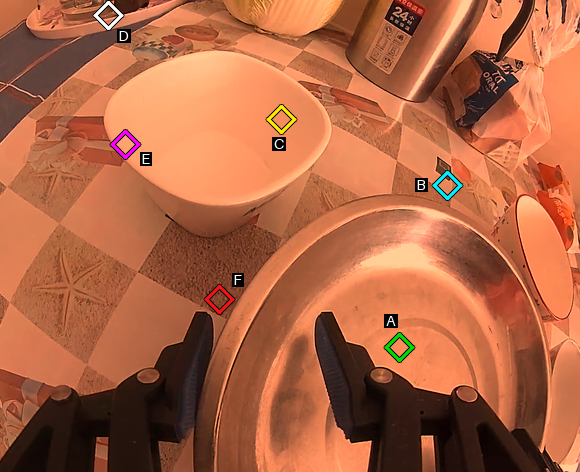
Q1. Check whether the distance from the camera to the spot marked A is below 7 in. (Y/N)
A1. Y

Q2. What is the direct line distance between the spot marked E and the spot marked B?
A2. about 10.7 in

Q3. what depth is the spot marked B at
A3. about 10.3 in

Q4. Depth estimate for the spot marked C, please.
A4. about 6.9 in

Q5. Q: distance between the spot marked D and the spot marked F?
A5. about 14.7 in

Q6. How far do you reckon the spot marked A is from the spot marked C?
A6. about 5.9 in

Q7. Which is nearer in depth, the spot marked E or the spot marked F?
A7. the spot marked E

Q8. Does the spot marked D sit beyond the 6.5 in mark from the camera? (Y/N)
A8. Y

